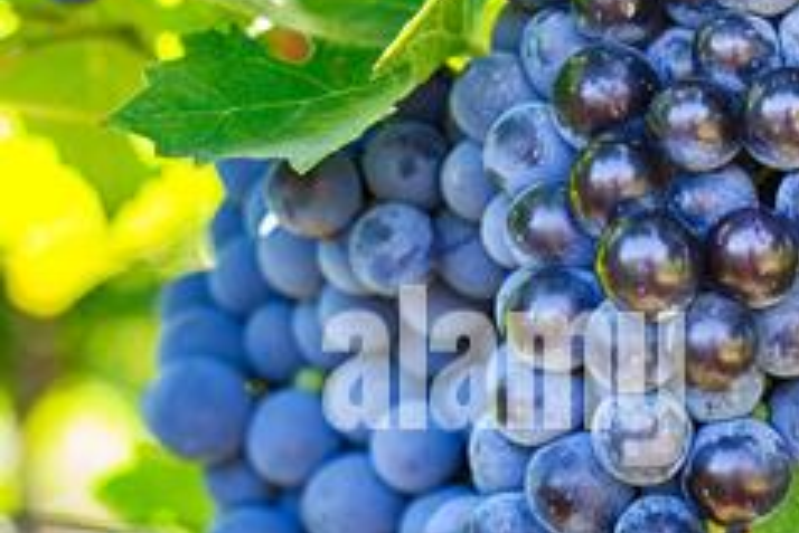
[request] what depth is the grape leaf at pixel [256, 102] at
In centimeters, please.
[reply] About 35.2 centimeters from the camera.
